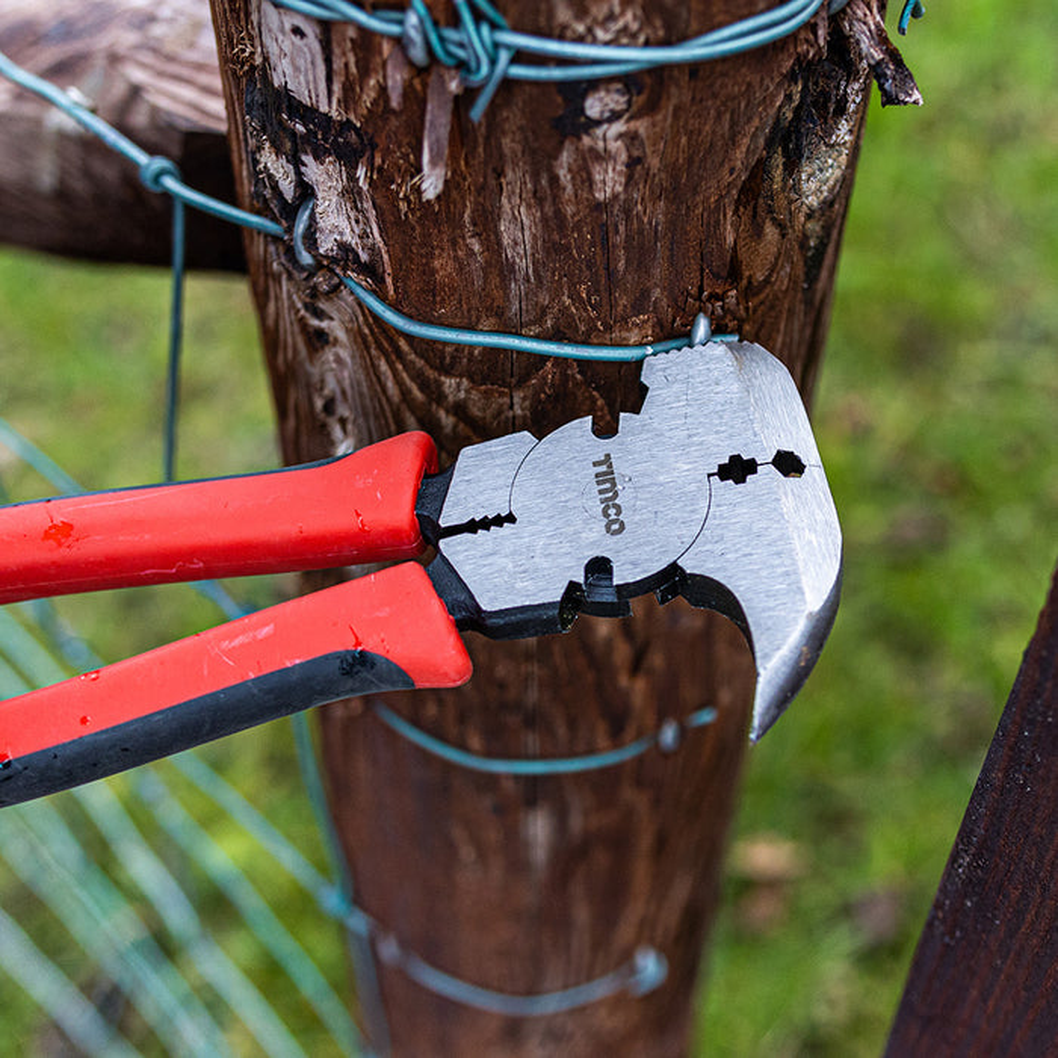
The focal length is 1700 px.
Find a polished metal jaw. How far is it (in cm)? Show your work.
Pixel: (659, 514)
Edges: (442, 523), (835, 511)
Span in the image = sqrt((835 - 442)^2 + (523 - 511)^2) = 393 px
Actual span ≈ 8.3 cm
Depth = focal length * actual span / span in the image = 1700 * 8.3 / 393 = 35.9 cm
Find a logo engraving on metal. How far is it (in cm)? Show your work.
Pixel: (608, 494)
Edges: (602, 457), (615, 535)
Span in the image = sqrt((615 - 602)^2 + (535 - 457)^2) = 79 px
Actual span ≈ 1.7 cm
Depth = focal length * actual span / span in the image = 1700 * 1.7 / 79 = 36.6 cm
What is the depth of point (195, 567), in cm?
37.5
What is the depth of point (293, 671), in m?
0.36
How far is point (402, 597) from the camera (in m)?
0.36
